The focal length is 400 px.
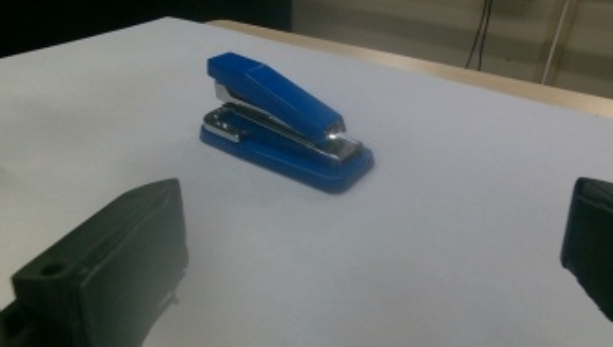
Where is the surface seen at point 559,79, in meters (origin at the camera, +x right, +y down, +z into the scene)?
(0.854, -0.319, 1.267)

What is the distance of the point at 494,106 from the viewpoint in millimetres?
342

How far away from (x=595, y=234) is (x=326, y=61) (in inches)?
15.87

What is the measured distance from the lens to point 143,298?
0.249 feet

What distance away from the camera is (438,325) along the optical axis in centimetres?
17.1

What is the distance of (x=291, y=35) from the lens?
1.990 ft

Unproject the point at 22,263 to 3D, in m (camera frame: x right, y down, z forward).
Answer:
(-0.144, 0.046, 0.215)

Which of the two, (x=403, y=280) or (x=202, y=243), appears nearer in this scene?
(x=403, y=280)

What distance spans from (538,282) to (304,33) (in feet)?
5.342

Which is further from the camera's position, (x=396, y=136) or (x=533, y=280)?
(x=396, y=136)

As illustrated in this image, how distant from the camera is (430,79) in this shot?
394 millimetres

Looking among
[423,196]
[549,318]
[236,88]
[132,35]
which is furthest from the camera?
[132,35]

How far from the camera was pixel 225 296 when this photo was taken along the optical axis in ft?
0.628

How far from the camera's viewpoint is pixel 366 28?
1.518 m

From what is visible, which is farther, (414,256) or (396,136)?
(396,136)

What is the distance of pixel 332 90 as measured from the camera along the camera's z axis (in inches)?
14.98

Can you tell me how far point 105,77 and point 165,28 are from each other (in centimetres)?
18.5

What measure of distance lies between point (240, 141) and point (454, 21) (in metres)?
1.285

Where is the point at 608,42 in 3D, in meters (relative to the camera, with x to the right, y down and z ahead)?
(0.937, -0.407, 1.146)

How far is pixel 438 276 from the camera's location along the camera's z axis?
192 millimetres

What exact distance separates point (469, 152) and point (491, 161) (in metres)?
0.018

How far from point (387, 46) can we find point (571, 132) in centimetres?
129.5

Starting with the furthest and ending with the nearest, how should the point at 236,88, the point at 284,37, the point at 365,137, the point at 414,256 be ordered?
the point at 284,37 → the point at 365,137 → the point at 236,88 → the point at 414,256
